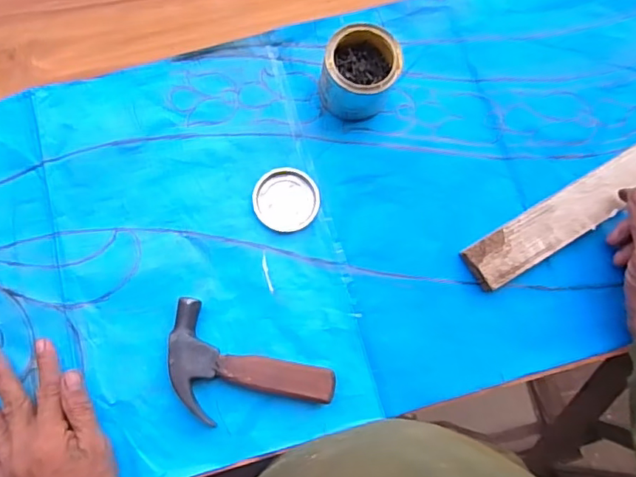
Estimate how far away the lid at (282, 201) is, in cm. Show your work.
Opposite edges: (252, 201), (320, 201)
Real size: about 6.8 cm
Size in the image = 320 - 252 = 68 px
Focal length: about 530 px
Depth = focal length * real size / size in the image = 530 * 6.8 / 68 = 53.0 cm
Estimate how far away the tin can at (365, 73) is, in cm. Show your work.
Opposite edges: (360, 23), (360, 121)
Real size: about 9.8 cm
Size in the image = 121 - 23 = 98 px
Depth = focal length * real size / size in the image = 530 * 9.8 / 98 = 53.0 cm
